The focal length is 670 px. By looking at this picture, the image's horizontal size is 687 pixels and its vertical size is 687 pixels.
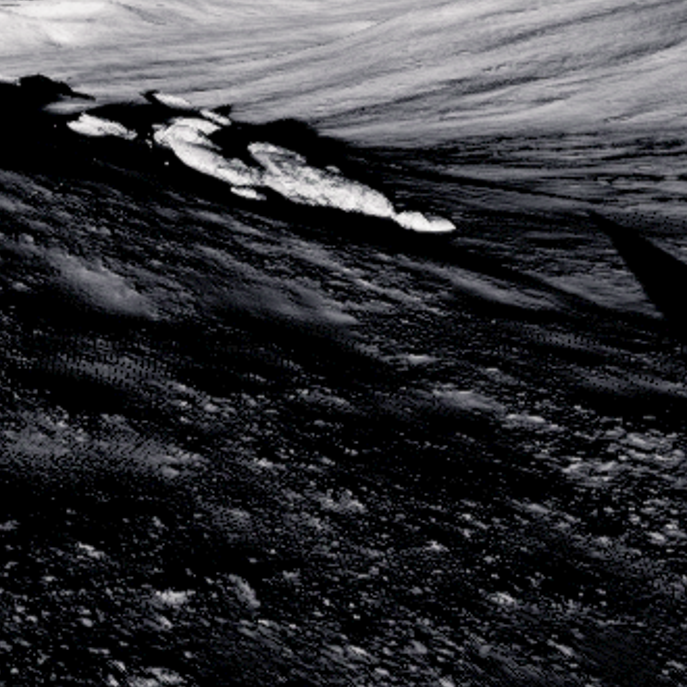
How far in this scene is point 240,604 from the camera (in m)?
2.53

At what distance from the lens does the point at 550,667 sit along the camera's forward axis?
272 centimetres

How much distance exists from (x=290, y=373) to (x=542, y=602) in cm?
215

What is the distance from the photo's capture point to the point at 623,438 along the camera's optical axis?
4.75m

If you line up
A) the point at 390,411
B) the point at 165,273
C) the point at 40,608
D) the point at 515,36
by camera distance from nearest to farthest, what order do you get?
the point at 40,608 → the point at 390,411 → the point at 165,273 → the point at 515,36

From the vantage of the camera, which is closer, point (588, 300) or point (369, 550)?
point (369, 550)

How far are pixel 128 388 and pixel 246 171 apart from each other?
7392 mm

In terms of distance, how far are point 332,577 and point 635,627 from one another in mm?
1298

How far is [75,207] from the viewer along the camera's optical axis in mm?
6584

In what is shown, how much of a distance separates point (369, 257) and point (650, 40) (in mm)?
38556

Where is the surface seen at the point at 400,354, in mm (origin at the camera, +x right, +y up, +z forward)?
(424, -61, 5473)

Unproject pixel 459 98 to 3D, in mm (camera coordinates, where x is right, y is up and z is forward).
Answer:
(6221, 13656, 36710)

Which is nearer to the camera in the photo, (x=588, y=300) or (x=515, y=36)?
(x=588, y=300)

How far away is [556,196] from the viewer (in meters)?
15.3

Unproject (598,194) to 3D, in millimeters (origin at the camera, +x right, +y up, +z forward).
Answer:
(5707, 3493, 15827)

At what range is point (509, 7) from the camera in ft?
234

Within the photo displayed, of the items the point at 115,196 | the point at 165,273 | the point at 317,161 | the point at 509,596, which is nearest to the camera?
the point at 509,596

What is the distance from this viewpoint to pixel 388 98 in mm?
41625

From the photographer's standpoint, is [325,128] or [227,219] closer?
[227,219]

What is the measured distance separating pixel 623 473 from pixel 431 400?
1213 mm

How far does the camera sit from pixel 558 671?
2716 mm

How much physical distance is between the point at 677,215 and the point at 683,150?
7.08 m

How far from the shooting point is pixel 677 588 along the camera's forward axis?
347cm
